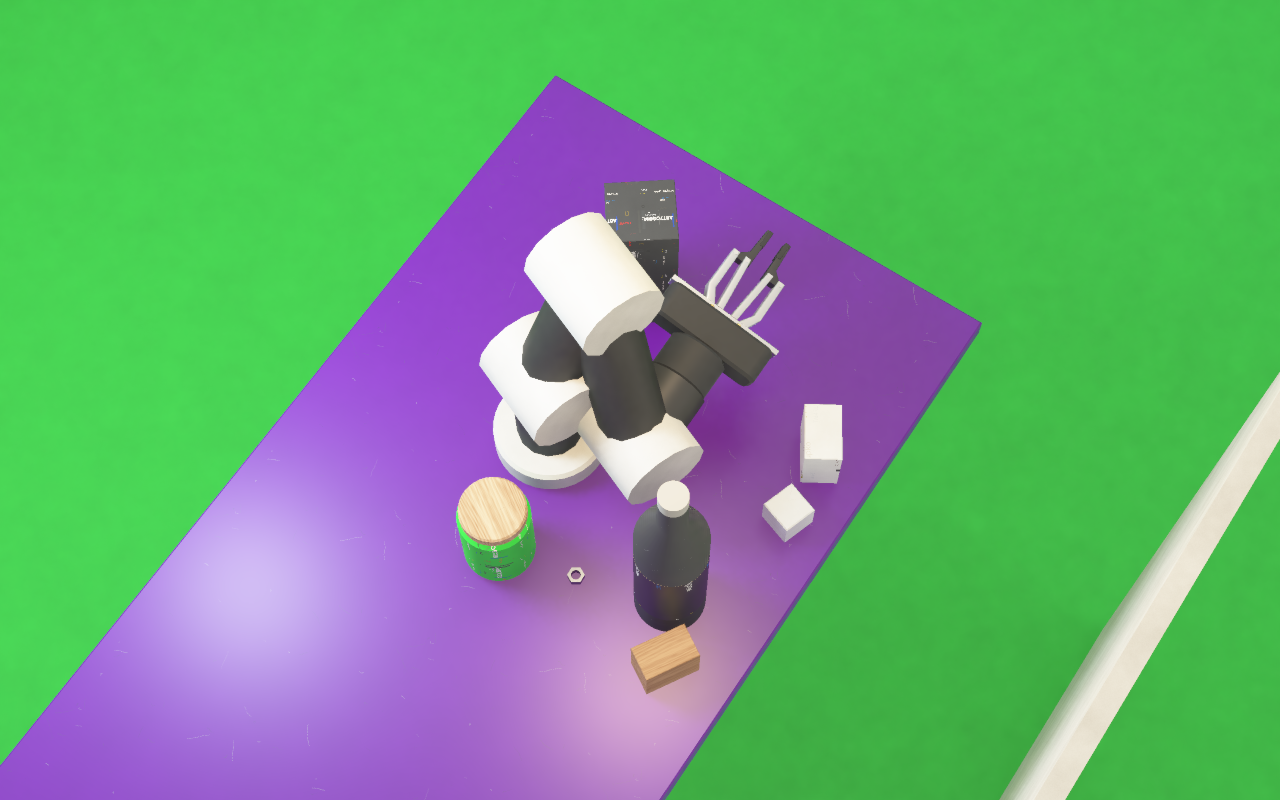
In this image, the depth of point (1113, 587) is roughly 2.86 meters.
The distance separating the cube at (788, 512) and point (1166, 589) is roughly 0.57 meters.
As the crow flies, the bottle at (671, 560) to the box at (821, 443) is 0.27 meters.
Measured point to point, point (472, 262) and the block at (665, 658) are 0.53 meters apart.
The depth at the bottle at (671, 560) is 1.98 meters.
